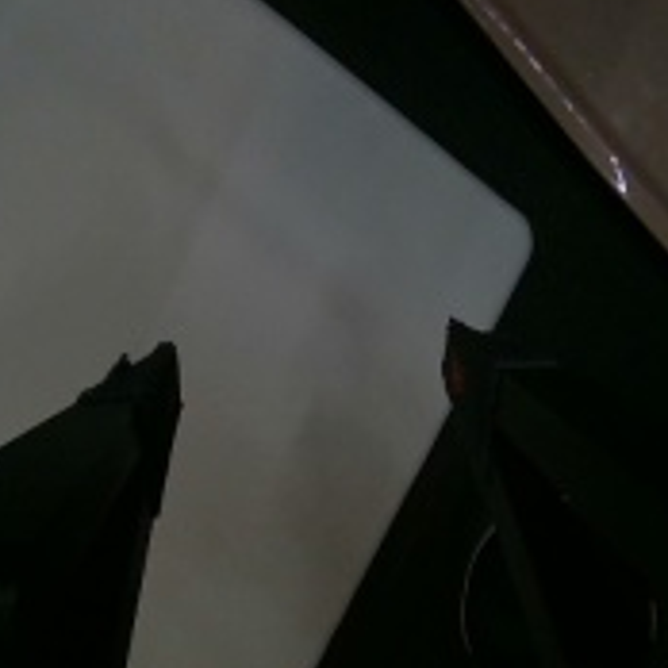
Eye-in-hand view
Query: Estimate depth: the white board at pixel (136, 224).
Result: ~20.2 cm
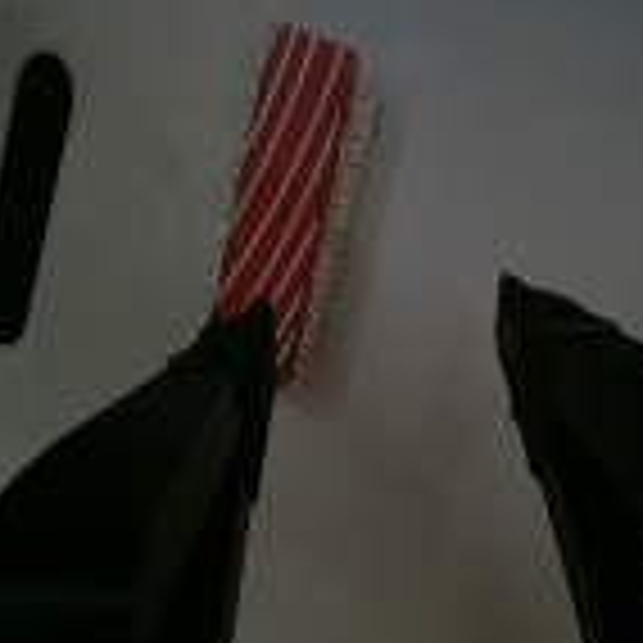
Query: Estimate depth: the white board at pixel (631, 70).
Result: ~20.5 cm
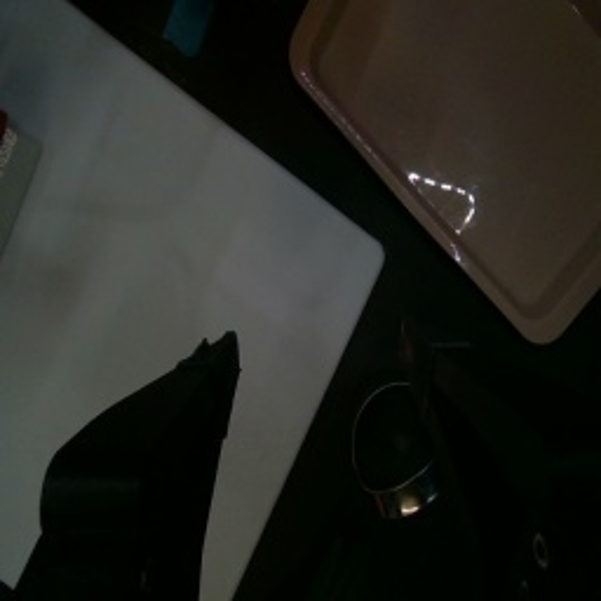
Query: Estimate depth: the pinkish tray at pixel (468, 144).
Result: ~22.5 cm
